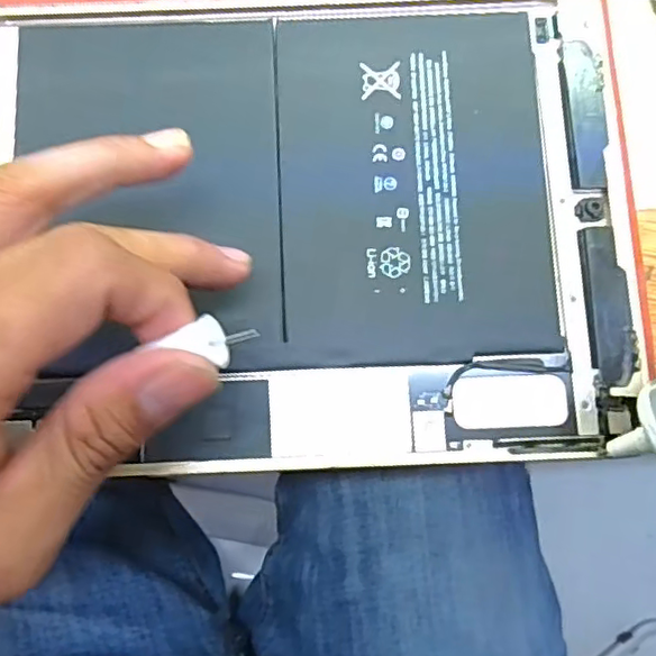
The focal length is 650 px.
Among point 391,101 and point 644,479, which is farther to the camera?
point 644,479

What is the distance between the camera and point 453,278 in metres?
0.223

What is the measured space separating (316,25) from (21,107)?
0.360 feet

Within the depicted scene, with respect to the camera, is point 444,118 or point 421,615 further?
point 421,615

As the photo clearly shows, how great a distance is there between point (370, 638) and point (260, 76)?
0.905 feet

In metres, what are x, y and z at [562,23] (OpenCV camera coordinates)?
(0.084, -0.110, 0.238)

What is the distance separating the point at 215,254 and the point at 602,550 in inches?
36.27

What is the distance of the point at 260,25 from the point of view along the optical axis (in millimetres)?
232

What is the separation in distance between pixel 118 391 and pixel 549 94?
18.4cm

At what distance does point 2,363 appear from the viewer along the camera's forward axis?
12.0 cm

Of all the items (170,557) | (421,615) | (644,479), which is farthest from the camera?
(644,479)

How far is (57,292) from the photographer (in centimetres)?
12.6

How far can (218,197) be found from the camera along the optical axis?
0.219 meters

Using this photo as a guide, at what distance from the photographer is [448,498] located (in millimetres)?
340

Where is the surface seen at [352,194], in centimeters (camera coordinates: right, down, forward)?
(0.8, -4.6, 22.6)

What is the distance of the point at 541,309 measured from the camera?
0.224m

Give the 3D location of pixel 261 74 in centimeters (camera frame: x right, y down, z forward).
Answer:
(-2.4, -9.1, 23.0)

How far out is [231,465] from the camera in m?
0.207

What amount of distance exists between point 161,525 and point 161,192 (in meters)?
0.255

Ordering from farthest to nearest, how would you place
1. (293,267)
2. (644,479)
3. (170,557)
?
(644,479)
(170,557)
(293,267)

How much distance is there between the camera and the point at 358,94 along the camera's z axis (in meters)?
0.230

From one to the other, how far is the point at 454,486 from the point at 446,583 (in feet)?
0.155

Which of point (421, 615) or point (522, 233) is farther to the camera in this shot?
point (421, 615)
